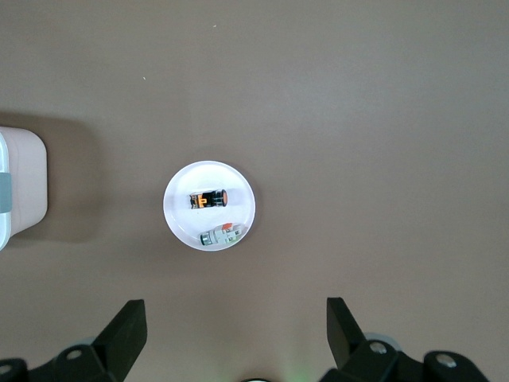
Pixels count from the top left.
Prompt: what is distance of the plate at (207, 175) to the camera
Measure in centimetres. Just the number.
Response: 61.6

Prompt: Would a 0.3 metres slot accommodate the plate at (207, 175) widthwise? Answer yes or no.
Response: yes

